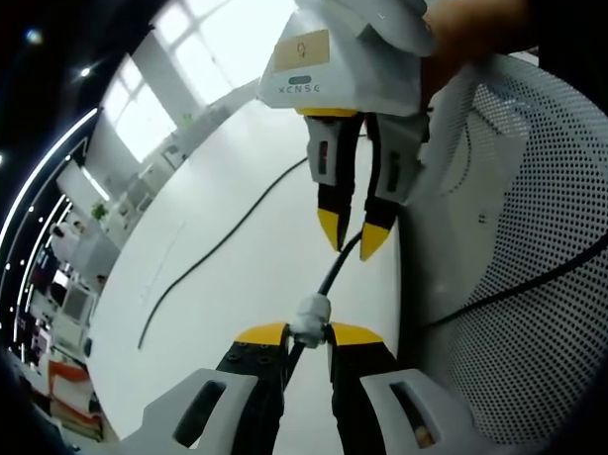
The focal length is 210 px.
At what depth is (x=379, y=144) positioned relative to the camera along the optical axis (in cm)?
12.0

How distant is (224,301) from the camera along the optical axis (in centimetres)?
30.6

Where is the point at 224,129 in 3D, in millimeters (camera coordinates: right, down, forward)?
(-537, -663, 1228)

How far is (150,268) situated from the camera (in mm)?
488

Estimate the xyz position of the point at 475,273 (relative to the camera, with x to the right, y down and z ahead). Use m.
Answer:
(0.189, 0.050, 0.170)

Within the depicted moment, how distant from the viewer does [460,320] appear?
15.5 cm

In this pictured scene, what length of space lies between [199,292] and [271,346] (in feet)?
1.06

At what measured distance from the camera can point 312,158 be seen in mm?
154

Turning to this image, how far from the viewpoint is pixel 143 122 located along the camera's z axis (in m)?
2.32

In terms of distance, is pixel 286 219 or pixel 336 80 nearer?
pixel 336 80

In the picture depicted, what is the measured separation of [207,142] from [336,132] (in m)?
1.30

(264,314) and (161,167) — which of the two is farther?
(161,167)

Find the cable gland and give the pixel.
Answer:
(312, 314)

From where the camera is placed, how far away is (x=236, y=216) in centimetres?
44.5

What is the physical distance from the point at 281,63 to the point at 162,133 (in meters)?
3.53

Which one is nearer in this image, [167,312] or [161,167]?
[167,312]

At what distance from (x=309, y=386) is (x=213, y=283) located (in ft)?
0.80

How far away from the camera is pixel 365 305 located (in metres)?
0.22
